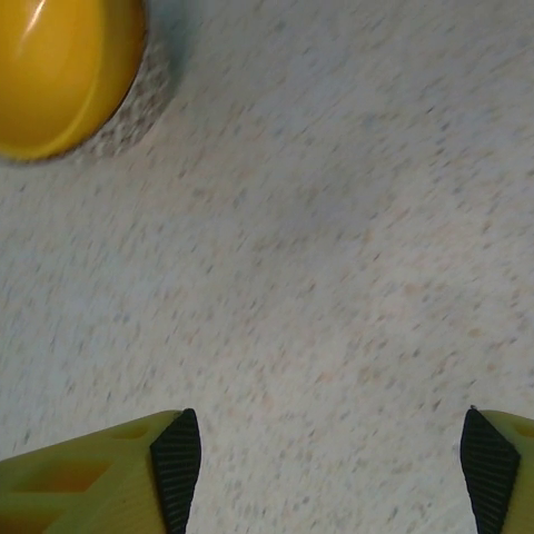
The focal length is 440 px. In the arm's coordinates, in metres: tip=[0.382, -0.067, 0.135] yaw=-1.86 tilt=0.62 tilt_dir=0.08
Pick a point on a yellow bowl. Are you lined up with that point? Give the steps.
Yellow bowl: at (43, 67)
Where the gripper would land if lowered vertically: (392, 369)
Error right in the image ≈ -0.172 m
Error up in the image ≈ 0.157 m
Image right, in the arm's axes = (cos(yaw), sin(yaw)) = (cos(-1.86), sin(-1.86)) = (-0.285, -0.958)
Image up, in the arm's axes = (-sin(yaw), cos(yaw)) = (0.958, -0.285)
Move = error right * image right + error up * image up = -0.172 * (-0.285, -0.958) + 0.157 * (0.958, -0.285) = (0.199, 0.120) m
Goal = tip + move = (0.382, -0.067) + (0.199, 0.120) = (0.581, 0.053) m
Length of the move = sqrt(0.199^2 + 0.120^2) = 0.232 m
Lined up (within 0.02 m)? 0.232 >= 0.02, so no
